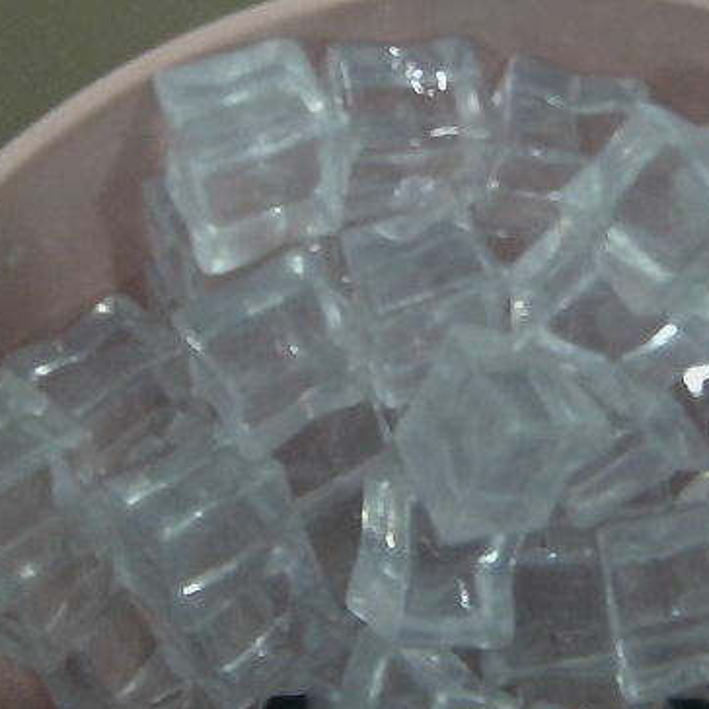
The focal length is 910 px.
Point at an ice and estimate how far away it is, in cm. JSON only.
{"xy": [260, 131], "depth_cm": 13.8}
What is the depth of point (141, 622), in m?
0.152
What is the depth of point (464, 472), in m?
0.146
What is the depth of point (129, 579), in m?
0.150
